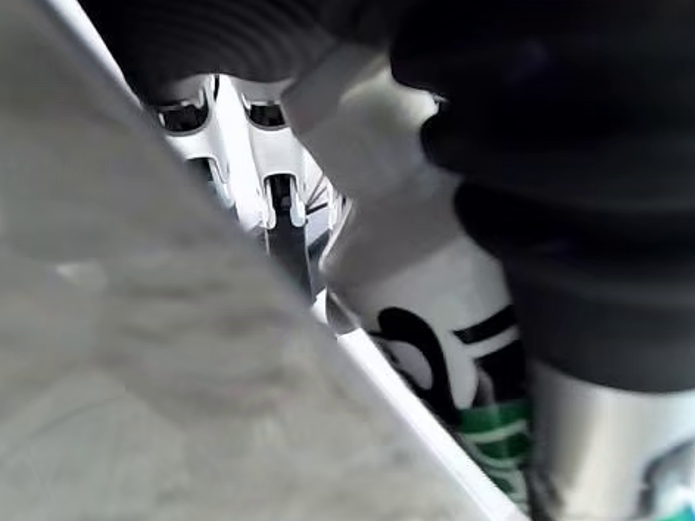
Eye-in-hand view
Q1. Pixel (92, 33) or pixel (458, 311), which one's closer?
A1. Pixel (458, 311).

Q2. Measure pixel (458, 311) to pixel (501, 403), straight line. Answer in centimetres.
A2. Roughly 1.7 centimetres.

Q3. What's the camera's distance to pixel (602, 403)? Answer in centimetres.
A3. Roughly 6.2 centimetres.

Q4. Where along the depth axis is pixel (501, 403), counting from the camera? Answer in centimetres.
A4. Roughly 7.7 centimetres.

